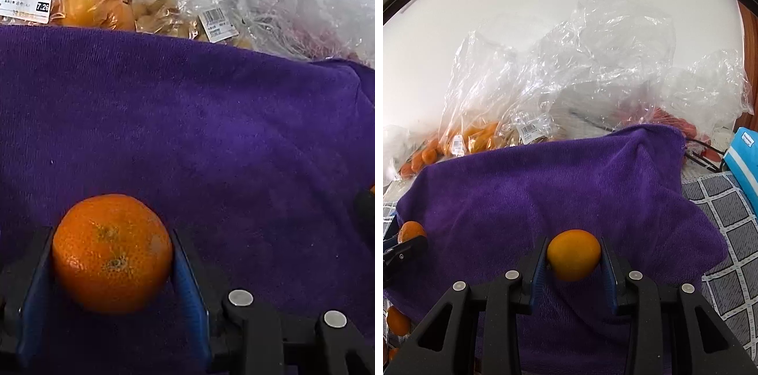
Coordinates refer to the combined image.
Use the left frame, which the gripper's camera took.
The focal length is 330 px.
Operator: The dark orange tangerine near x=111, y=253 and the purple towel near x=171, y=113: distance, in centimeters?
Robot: 12 centimeters
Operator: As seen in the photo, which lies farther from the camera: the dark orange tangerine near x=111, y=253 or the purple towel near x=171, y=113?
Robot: The purple towel lies farther out.
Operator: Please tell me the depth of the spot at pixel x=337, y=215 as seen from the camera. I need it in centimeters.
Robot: That's 20 centimeters.
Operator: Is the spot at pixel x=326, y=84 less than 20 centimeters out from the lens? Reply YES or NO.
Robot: NO.
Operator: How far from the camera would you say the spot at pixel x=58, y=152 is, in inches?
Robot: The camera is 6 inches from the spot at pixel x=58, y=152.
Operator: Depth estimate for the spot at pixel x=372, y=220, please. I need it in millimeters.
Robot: The camera is 183 millimeters from the spot at pixel x=372, y=220.
